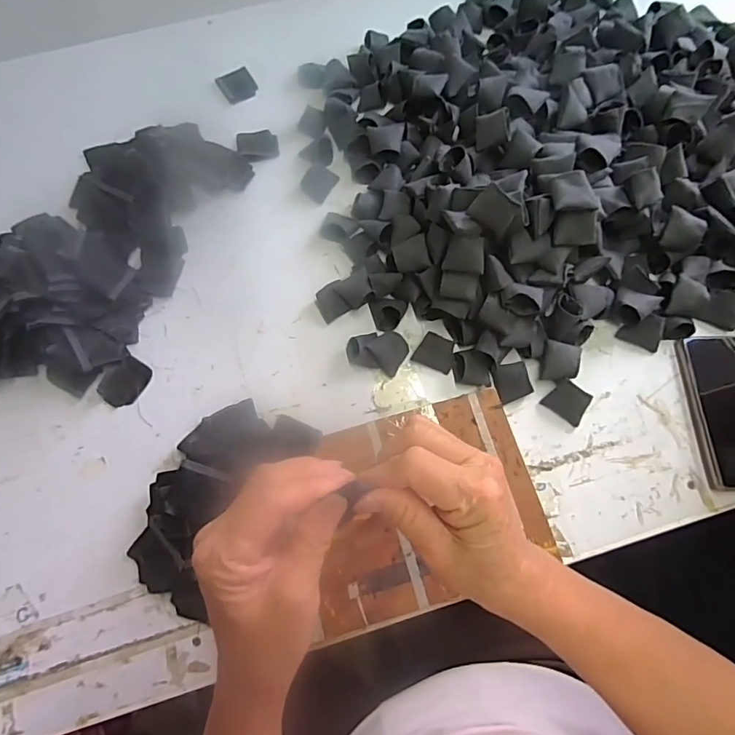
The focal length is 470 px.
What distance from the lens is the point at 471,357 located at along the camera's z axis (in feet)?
1.633

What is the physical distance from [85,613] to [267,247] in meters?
0.422

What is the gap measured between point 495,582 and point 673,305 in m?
0.403

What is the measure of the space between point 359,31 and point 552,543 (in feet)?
2.332

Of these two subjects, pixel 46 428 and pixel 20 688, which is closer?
pixel 20 688

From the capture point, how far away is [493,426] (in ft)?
1.552

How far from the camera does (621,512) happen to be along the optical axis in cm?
45.2

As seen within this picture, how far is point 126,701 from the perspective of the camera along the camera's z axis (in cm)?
41.1

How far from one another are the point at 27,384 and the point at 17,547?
171 millimetres

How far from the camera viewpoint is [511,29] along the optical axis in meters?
0.651

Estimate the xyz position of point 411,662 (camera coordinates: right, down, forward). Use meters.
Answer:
(0.055, 0.365, 0.575)

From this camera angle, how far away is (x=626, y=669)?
0.259 metres

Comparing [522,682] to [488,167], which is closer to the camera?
[522,682]

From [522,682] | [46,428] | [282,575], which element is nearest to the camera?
[282,575]

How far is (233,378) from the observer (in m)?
0.512

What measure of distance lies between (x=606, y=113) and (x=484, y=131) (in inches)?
6.03

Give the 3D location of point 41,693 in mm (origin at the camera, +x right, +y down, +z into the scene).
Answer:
(-290, 290, 416)

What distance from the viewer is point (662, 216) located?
1.675 feet

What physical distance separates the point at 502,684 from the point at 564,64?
667 millimetres

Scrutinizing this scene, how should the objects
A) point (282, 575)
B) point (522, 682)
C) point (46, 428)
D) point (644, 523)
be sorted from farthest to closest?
point (46, 428) → point (644, 523) → point (522, 682) → point (282, 575)

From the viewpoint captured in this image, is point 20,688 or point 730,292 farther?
point 730,292

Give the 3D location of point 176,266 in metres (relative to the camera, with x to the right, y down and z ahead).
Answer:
(-0.228, -0.120, 0.561)

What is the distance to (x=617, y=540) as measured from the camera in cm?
44.5
